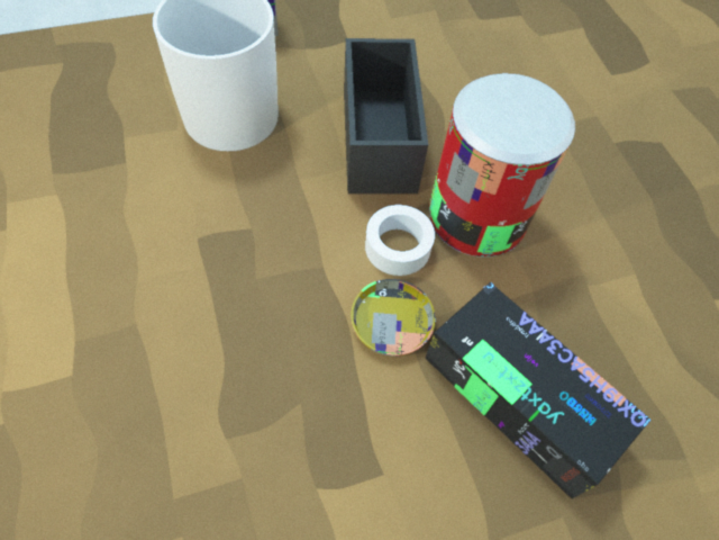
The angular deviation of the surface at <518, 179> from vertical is 0 deg.
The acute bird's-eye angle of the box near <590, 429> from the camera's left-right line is 47 deg.
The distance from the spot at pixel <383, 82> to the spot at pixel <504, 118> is 17.4 cm.
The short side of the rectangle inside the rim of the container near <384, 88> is 4.6 cm.
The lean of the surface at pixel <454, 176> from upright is 0 deg.
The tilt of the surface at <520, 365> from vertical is 90 deg.
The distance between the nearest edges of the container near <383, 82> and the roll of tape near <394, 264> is 2.5 cm.
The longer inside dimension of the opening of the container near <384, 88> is 10.1 cm.
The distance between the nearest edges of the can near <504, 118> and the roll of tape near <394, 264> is 0.6 cm.
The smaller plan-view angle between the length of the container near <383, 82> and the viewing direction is 7 deg.
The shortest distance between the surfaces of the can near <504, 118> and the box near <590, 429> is 4.2 cm.
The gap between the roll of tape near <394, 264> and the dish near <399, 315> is 0.9 cm.
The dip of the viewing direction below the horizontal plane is 59 deg.
